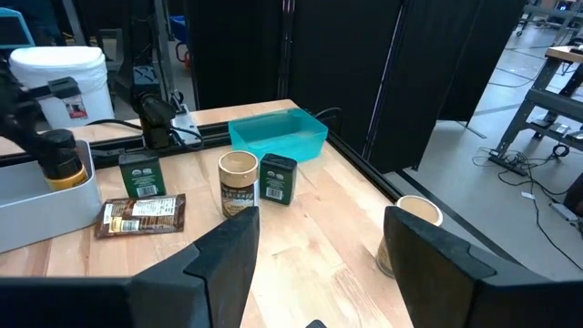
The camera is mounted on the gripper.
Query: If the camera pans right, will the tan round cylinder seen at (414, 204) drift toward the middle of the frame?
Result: yes
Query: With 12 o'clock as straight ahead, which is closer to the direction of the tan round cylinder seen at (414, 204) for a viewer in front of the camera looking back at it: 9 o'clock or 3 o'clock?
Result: 9 o'clock
